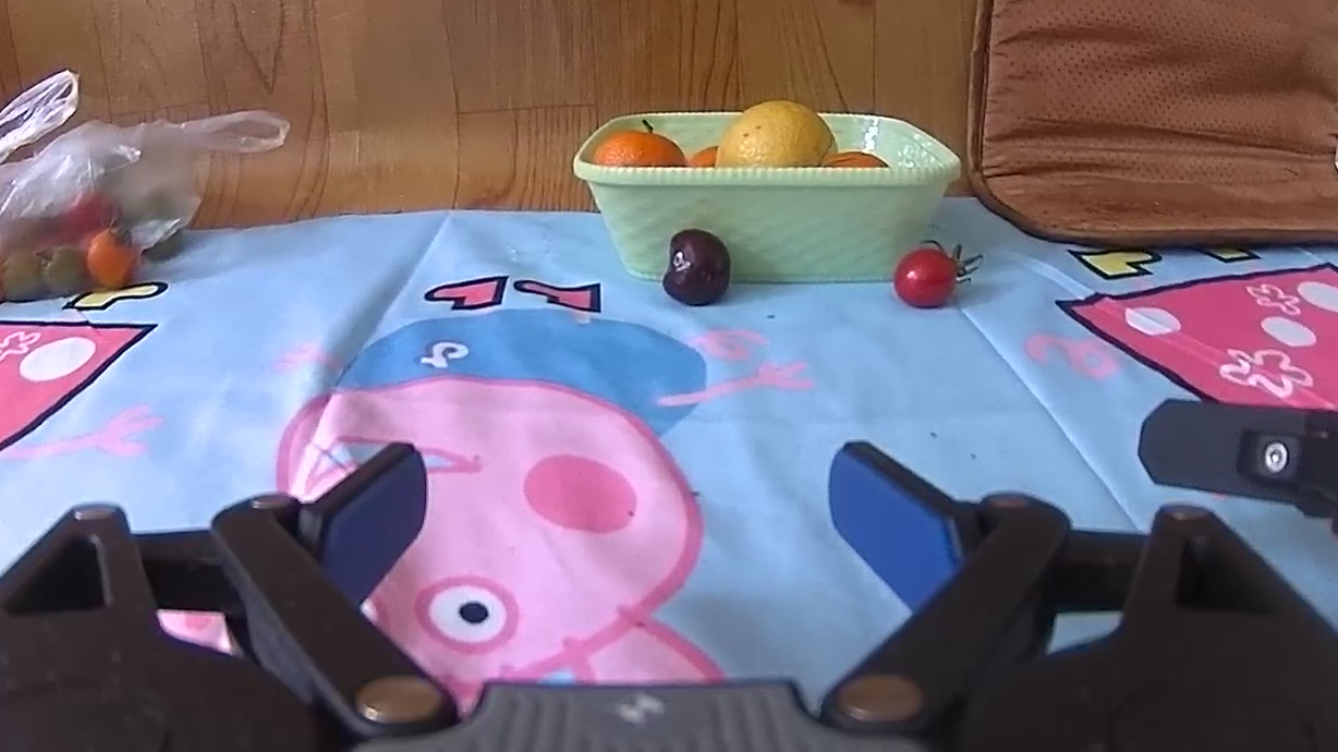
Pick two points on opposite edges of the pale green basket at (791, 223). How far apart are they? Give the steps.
Real size ≈ 15.0 cm
Opposite edges: (592, 195), (940, 199)
Size in the image = √((940 − 592)² + (199 − 195)²) = 348 px
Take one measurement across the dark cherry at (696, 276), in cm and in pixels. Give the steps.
Real size ≈ 3.0 cm
Opposite edges: (691, 304), (706, 232)
Size in the image = √((706 − 691)² + (304 − 232)²) = 74 px
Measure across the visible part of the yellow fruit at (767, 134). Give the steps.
Real size ≈ 5.1 cm
Opposite edges: (724, 134), (830, 134)
Size in the image = 830 − 724 = 106 px
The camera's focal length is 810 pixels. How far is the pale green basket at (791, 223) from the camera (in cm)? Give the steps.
Depth = focal length × real size ÷ size in the image = 810 × 15.0 ÷ 348 = 34.9 cm
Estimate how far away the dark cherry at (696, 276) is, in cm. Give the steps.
Depth = focal length × real size ÷ size in the image = 810 × 3.0 ÷ 74 = 32.8 cm
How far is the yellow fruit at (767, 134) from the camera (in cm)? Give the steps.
Depth = focal length × real size ÷ size in the image = 810 × 5.1 ÷ 106 = 39.0 cm
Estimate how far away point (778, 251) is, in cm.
34.3
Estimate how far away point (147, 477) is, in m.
0.22
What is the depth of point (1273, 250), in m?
0.35
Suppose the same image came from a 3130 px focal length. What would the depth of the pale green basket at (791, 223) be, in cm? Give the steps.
Depth = focal length × real size ÷ size in the image = 3130 × 15.0 ÷ 348 = 134.9 cm
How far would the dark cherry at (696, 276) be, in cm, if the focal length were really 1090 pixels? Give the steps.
Depth = focal length × real size ÷ size in the image = 1090 × 3.0 ÷ 74 = 44.2 cm
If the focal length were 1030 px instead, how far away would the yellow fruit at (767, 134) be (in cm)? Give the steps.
Depth = focal length × real size ÷ size in the image = 1030 × 5.1 ÷ 106 = 49.6 cm
